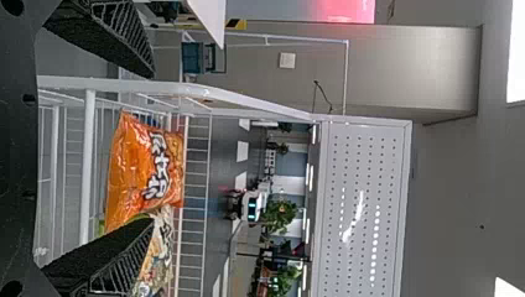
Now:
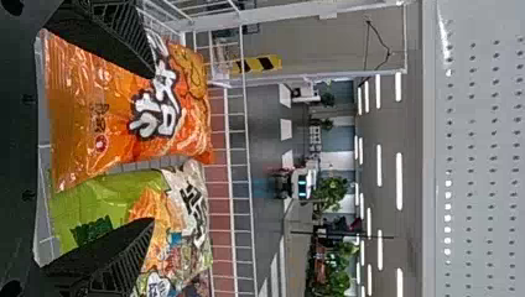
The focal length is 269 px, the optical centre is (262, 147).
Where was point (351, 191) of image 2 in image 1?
[299, 215]
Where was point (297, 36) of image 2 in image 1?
[259, 78]
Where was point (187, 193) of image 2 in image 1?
[163, 229]
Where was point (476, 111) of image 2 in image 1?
[346, 191]
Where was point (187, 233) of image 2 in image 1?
[161, 256]
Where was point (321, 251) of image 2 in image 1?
[265, 275]
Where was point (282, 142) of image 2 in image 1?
[238, 164]
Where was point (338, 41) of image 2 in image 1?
[293, 88]
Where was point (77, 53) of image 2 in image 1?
[122, 162]
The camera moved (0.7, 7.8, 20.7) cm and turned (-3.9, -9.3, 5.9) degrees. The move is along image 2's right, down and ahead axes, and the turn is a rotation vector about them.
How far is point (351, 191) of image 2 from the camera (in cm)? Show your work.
Same point in image 1: (299, 215)
Lens distortion: small
Corrected for the turn = (299, 215) rotated by (3.9, 9.3, -5.9) degrees = (350, 192)
Disparity in x = 350 - 351 = -1 px, too small to triangulate
Depth by eye: about 899.1 cm
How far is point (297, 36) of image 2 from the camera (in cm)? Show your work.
Same point in image 1: (259, 78)
Lens distortion: small
Corrected for the turn = (259, 78) rotated by (3.9, 9.3, -5.9) degrees = (295, 56)
Disparity in y = 56 - 36 = 20 px
Pixels from centre = 56 - 147 = -91 px
Depth = (focal length * move down - pixels from centre * move ahead) / disparity = (269 * 7.8 - (-91) * 20.7) / 20 = (2098.2 - (-1883.7)) / 20 = 3981.9 / 20 = 199.1 cm
